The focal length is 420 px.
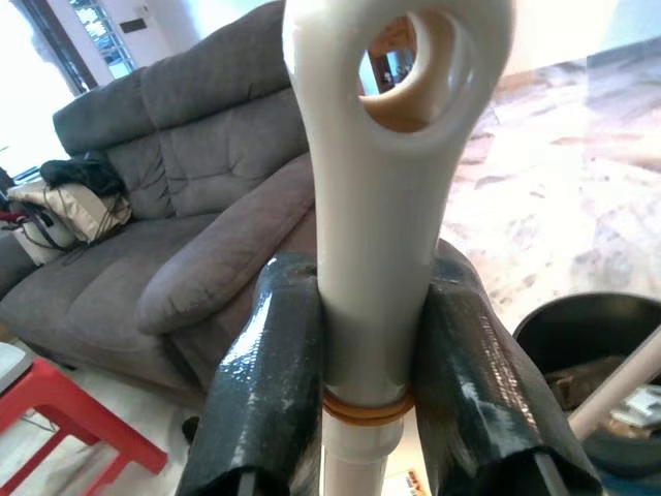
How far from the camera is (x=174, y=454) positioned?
1188mm

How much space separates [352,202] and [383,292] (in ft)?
0.057

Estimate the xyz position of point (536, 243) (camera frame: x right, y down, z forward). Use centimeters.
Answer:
(67.1, -0.6, 138.0)

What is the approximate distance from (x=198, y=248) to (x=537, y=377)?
2.909ft

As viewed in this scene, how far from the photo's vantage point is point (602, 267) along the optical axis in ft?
3.902

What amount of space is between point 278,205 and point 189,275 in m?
0.257

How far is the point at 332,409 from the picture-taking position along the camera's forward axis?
87 mm

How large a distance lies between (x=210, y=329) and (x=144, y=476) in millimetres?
619

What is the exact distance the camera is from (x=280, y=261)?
0.099m

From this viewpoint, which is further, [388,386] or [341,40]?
[388,386]

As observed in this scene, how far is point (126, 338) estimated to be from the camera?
1.010 metres

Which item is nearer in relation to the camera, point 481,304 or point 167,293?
point 481,304

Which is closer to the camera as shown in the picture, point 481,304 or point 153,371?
point 481,304

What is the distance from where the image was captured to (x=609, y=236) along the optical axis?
4.205ft

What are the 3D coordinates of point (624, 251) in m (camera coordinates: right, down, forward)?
(0.843, 0.019, 1.208)

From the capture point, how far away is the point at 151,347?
94.9cm

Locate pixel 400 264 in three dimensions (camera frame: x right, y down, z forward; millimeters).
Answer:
(11, 3, 68)

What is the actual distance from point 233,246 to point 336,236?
828mm

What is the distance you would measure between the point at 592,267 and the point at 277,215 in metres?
0.919

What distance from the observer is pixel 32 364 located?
0.951 m

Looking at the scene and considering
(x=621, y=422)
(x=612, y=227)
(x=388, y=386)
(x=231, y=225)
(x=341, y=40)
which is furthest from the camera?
(x=612, y=227)

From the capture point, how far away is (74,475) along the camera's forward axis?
1.235m

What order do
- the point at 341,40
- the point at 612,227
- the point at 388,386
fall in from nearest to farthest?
the point at 341,40 → the point at 388,386 → the point at 612,227
